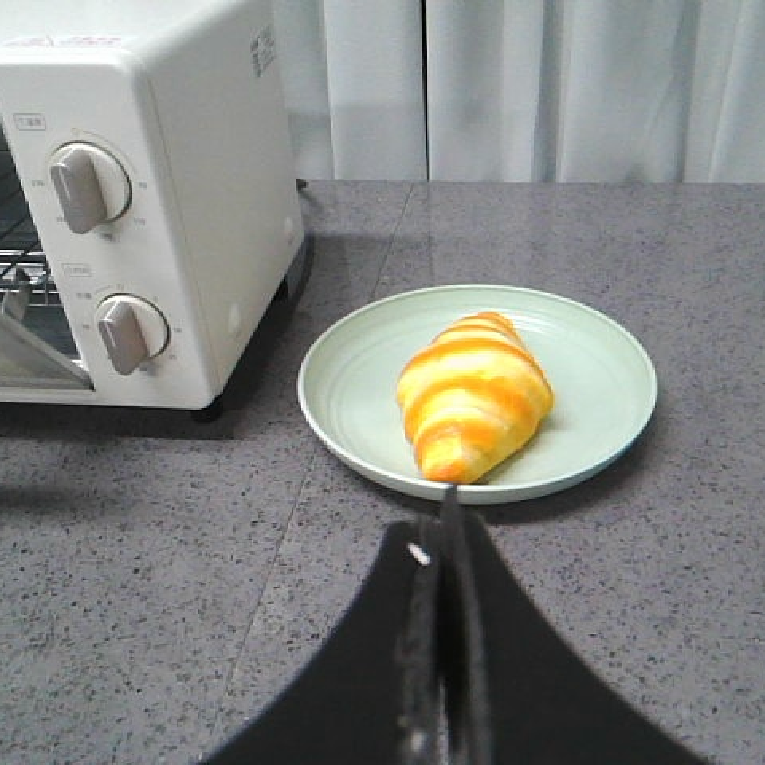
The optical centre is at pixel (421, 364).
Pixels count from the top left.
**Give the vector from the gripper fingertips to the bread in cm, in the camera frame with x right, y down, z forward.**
(2.3, -1.6, 26.7)

